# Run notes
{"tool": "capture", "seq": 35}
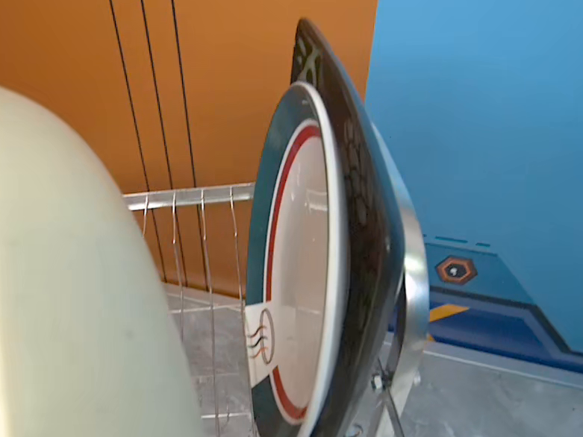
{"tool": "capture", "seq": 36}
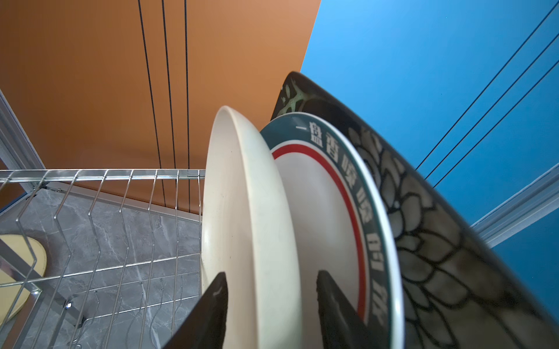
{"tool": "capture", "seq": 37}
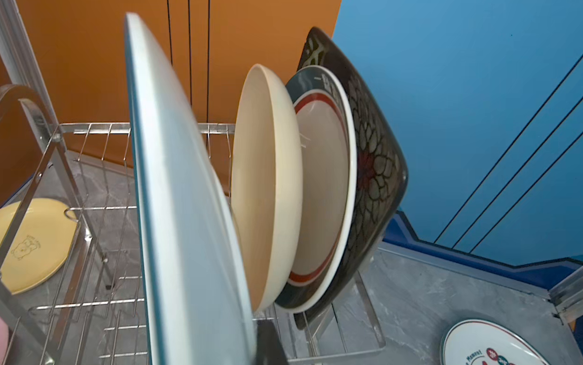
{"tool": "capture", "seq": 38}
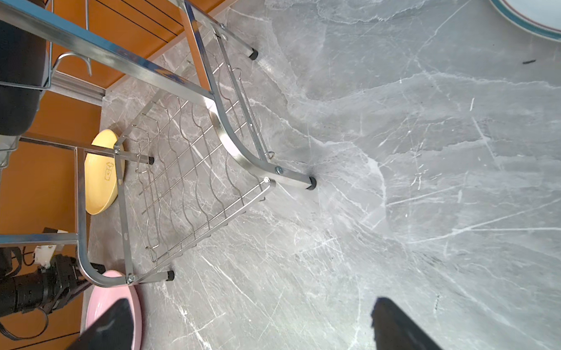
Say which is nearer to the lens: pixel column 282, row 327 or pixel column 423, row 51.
pixel column 423, row 51

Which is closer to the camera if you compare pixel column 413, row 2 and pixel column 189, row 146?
pixel column 413, row 2

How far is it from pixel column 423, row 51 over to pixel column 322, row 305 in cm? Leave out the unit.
28.9

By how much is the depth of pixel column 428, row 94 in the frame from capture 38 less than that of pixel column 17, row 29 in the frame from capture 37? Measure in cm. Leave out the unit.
22.2

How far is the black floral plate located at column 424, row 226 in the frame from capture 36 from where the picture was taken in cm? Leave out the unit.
7.6

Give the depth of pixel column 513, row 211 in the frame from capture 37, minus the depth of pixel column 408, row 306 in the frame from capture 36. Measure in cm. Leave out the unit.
58.5

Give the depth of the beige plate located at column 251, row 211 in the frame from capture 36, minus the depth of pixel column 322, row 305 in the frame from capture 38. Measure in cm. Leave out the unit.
-27.6

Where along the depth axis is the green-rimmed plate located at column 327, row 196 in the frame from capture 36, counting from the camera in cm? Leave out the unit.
11.8

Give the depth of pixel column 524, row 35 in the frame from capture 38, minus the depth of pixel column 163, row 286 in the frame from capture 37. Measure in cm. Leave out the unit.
20.8

